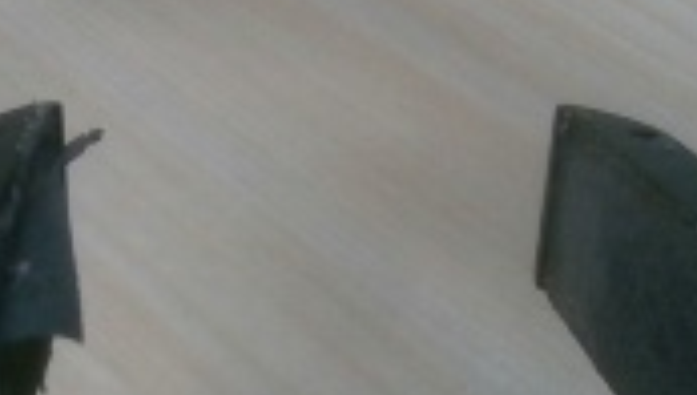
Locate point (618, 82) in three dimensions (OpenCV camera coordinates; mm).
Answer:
(59, -26, 204)

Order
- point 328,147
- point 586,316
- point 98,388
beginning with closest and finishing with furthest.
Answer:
point 586,316 < point 98,388 < point 328,147

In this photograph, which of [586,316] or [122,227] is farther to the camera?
[122,227]

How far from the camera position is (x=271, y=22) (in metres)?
0.212

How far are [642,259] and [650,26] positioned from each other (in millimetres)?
138

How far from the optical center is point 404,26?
0.212 m

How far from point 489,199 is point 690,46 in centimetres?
6.2

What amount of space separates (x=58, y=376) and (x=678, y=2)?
164 millimetres

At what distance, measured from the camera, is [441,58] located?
207 mm

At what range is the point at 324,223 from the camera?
0.188 m

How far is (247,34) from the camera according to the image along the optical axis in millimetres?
210

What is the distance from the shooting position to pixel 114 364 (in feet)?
0.571

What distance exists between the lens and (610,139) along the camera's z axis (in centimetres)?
9.5

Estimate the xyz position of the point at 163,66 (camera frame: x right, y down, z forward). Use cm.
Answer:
(-4.5, -3.2, 20.6)

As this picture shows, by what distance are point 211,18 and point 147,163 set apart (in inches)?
1.68

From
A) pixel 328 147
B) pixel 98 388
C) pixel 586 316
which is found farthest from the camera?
pixel 328 147

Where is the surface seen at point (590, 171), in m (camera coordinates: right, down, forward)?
(0.025, -0.003, 0.097)

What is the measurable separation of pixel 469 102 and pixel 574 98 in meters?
0.023

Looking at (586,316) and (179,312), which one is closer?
(586,316)

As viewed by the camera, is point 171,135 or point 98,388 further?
point 171,135

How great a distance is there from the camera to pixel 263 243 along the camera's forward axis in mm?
186

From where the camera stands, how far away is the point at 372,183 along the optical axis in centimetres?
19.3

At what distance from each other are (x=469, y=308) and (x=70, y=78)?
0.106 metres
